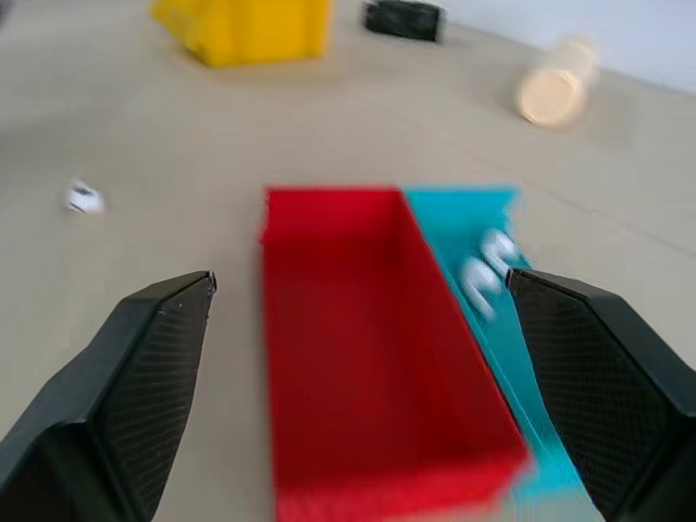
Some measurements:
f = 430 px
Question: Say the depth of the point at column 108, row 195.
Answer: 27.1 cm

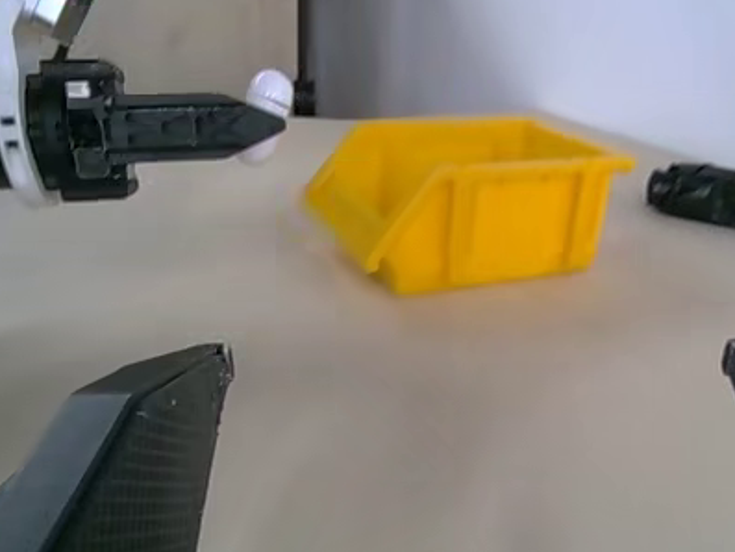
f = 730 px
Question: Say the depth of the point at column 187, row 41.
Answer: 108.3 cm

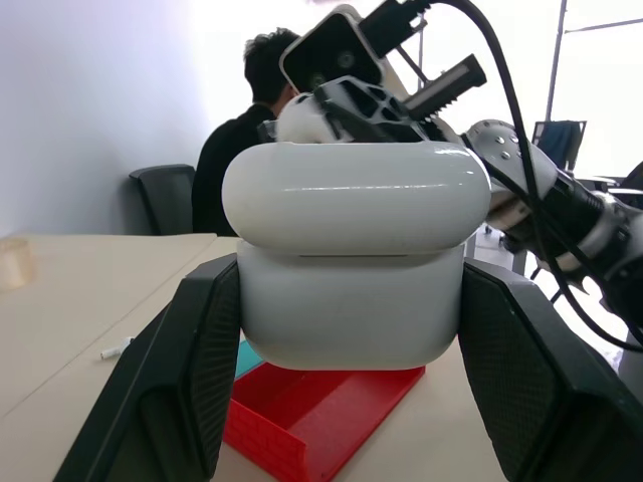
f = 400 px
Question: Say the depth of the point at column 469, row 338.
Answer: 8.5 cm

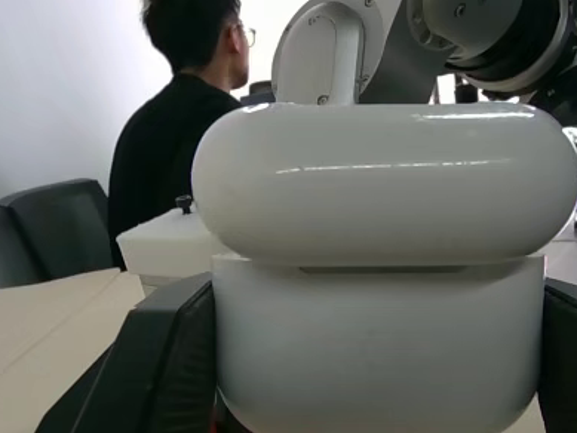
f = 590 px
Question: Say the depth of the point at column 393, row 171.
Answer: 7.8 cm

